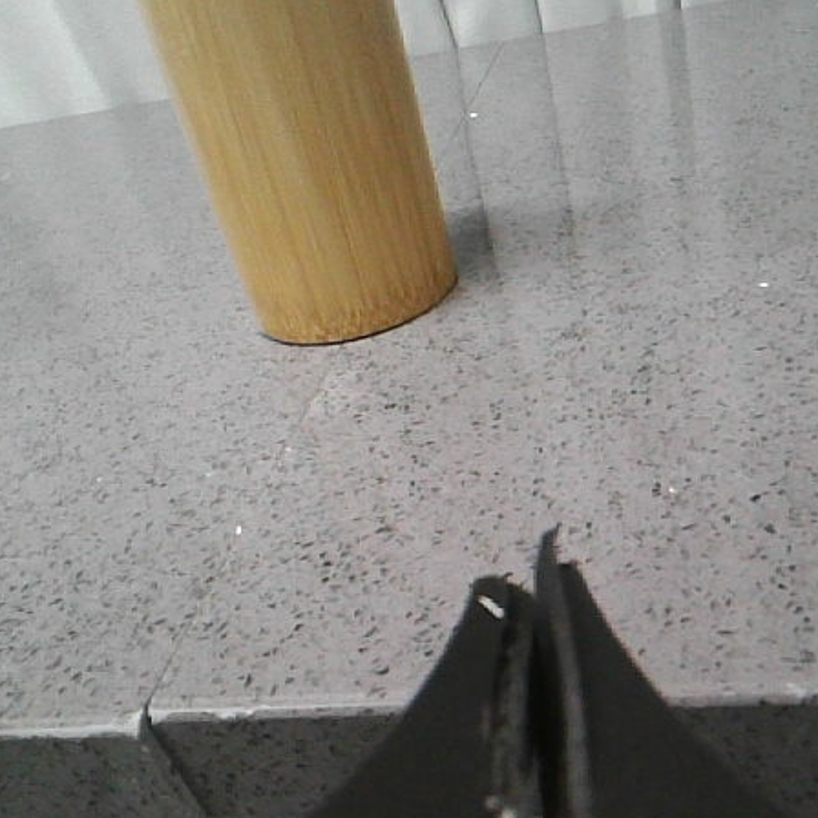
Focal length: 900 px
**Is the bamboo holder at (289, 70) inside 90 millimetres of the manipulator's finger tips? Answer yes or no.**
no

